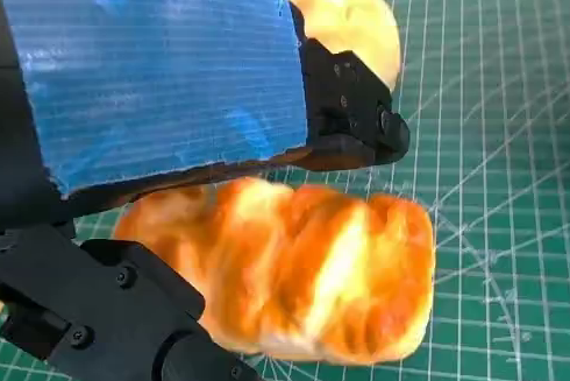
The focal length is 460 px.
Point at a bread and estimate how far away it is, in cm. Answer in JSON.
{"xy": [312, 272], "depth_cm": 13.3}
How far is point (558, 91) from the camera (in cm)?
20.9
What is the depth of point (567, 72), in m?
0.214
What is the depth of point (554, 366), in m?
0.149
